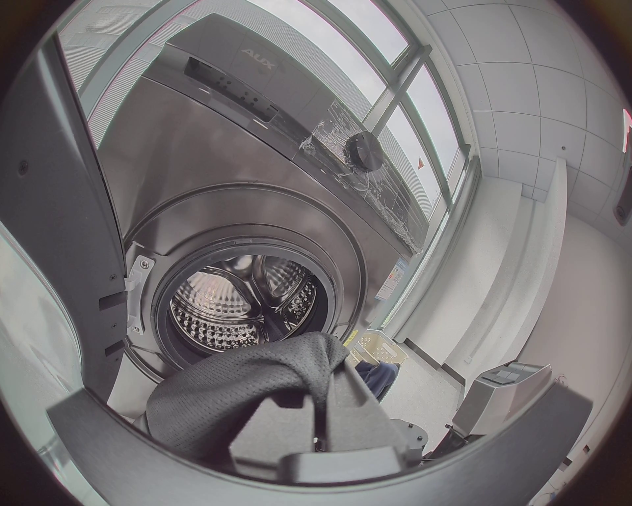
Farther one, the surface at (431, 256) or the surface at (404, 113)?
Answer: the surface at (431, 256)
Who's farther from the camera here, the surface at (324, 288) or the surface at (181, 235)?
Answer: the surface at (324, 288)
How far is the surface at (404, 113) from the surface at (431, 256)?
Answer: approximately 1.619 m
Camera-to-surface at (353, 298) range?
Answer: approximately 0.355 m
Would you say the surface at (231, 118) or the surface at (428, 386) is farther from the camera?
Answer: the surface at (428, 386)
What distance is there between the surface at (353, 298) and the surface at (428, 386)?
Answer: approximately 1.763 m
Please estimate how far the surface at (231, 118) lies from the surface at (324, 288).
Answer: approximately 0.282 m
